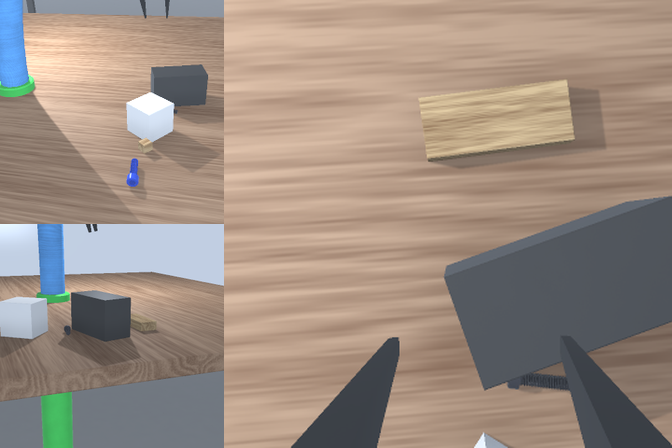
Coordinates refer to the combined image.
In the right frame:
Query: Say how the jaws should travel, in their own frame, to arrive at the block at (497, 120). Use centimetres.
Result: Right 1.0 cm, up 4.9 cm, forward 17.6 cm
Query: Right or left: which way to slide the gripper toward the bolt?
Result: Right
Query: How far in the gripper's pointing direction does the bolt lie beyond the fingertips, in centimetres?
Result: 15.4 cm
